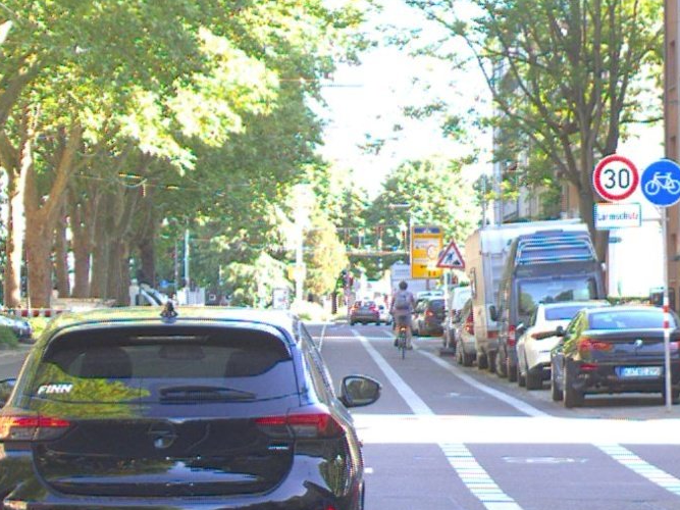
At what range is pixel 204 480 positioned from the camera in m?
14.4

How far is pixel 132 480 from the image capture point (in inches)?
564

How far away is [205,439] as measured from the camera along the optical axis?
1415cm

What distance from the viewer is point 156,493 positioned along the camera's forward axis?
14325mm

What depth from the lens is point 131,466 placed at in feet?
47.0
